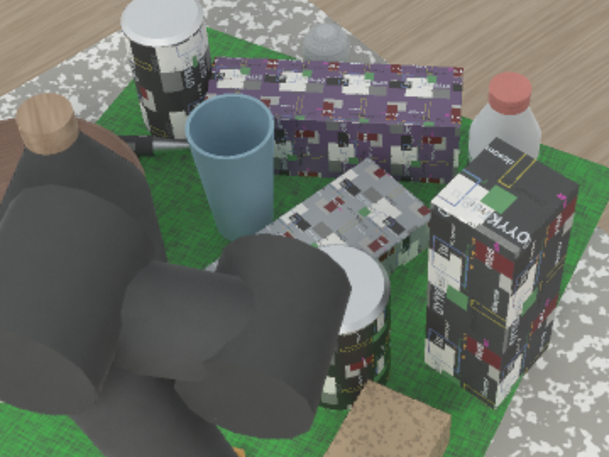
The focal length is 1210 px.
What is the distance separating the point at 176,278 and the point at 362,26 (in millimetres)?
1977

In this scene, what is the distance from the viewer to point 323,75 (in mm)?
989

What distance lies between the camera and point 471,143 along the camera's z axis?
889 millimetres

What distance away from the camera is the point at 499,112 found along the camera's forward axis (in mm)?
853

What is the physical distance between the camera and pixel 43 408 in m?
0.47

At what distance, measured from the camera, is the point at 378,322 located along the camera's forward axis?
2.645ft

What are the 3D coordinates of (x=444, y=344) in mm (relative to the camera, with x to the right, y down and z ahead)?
(99, 83, 859)

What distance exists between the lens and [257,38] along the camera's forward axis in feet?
3.69

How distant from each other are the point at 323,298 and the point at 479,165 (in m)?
0.29

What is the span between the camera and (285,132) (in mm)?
976

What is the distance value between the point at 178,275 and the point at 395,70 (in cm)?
54.5

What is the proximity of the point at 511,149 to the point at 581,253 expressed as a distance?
0.21 m

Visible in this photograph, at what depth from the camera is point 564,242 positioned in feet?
2.59

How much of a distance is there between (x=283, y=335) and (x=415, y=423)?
35.9 centimetres

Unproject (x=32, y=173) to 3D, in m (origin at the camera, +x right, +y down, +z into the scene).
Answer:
(-0.147, -0.030, 0.663)

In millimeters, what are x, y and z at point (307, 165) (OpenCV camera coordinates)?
(2, -53, 1004)

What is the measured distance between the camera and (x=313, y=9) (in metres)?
1.14
